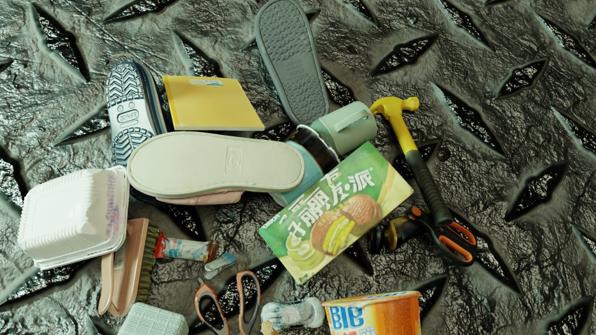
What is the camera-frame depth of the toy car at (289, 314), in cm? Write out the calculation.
Edge pixels: (261, 318), (325, 311)
True size across the line of sight ≈ 10.2 cm
Apparent size = √((325 - 261)² + (318 - 311)²) = 64 px
Focal length ≈ 430 px
Depth = focal length × true size / apparent size = 430 × 10.2 / 64 = 68.5 cm
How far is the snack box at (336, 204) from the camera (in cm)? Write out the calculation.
Edge pixels: (278, 259), (392, 166)
True size across the line of sight ≈ 24.3 cm
Apparent size = √((392 - 278)² + (259 - 166)²) = 147 px
Depth = focal length × true size / apparent size = 430 × 24.3 / 147 = 71.1 cm
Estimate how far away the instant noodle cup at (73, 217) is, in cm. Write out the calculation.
Edge pixels: (20, 219), (127, 219)
True size across the line of sight ≈ 15.9 cm
Apparent size = 127 - 20 = 107 px
Depth = focal length × true size / apparent size = 430 × 15.9 / 107 = 63.9 cm
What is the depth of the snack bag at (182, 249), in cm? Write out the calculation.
Edge pixels: (155, 244), (215, 254)
True size across the line of sight ≈ 10.0 cm
Apparent size = √((215 - 155)² + (254 - 244)²) = 61 px
Depth = focal length × true size / apparent size = 430 × 10.0 / 61 = 70.5 cm
